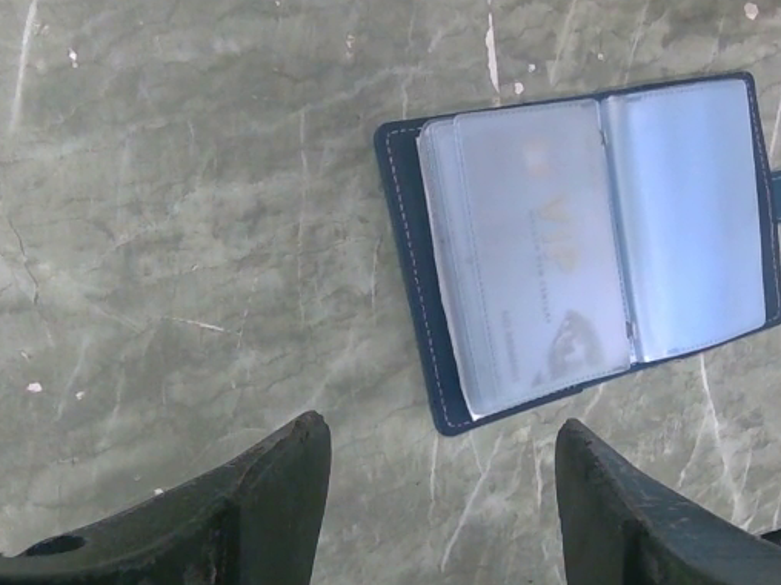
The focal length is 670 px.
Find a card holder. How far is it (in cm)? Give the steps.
Location: (672, 290)
Edges: (629, 90), (686, 354)
Span in pixels = √((686 - 629)² + (354 - 90)²) = 270 px
Physical span ≈ 9.8 cm
Distance = focal length × physical span / span in pixels = 670 × 9.8 / 270 = 24.3 cm
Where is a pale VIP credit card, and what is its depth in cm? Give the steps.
Location: (531, 154)
Edges: (516, 111), (550, 392)
Span in pixels = √((550 - 516)² + (392 - 111)²) = 283 px
Physical span ≈ 9.4 cm
Distance = focal length × physical span / span in pixels = 670 × 9.4 / 283 = 22.3 cm
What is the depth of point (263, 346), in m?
0.203
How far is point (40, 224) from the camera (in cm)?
17.7
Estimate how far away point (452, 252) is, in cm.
21.1
